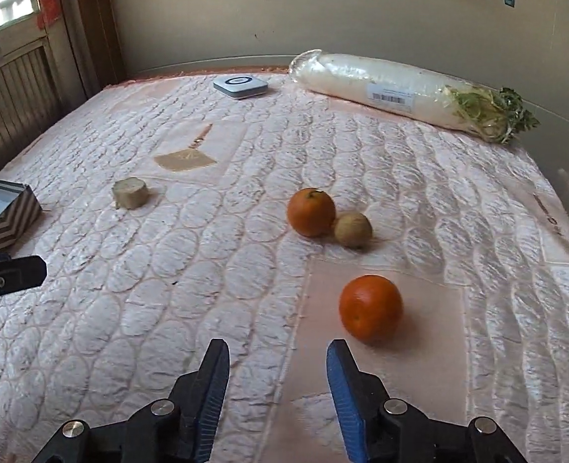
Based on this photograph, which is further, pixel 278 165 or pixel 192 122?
pixel 192 122

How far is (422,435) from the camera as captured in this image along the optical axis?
0.191 feet

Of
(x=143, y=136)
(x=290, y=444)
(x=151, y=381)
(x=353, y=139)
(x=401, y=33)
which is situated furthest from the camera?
(x=401, y=33)

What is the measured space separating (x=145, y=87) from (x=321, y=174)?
0.483 m

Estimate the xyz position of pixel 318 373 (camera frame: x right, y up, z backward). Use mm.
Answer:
(18, -71, -141)

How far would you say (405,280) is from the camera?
180 mm

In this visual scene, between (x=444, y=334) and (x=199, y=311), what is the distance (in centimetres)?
14.4

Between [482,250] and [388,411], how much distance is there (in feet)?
0.590

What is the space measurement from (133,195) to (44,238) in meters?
0.103

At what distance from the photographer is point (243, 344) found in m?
0.154

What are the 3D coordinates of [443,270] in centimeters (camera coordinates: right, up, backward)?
(10.7, -2.3, -18.6)

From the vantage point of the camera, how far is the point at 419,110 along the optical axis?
33.5 cm

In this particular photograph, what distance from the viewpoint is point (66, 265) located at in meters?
0.200

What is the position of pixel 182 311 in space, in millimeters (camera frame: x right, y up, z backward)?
(-61, -47, -171)

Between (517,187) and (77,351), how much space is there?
0.412m

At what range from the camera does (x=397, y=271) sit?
0.186 metres

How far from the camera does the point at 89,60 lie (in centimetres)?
62.6

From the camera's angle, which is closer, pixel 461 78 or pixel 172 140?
pixel 172 140

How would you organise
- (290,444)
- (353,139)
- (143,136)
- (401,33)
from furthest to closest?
(401,33), (143,136), (353,139), (290,444)

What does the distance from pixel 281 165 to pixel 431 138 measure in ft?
0.608

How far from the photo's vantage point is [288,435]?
0.119m

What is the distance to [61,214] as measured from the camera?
25.1 centimetres

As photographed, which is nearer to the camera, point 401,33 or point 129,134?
point 129,134
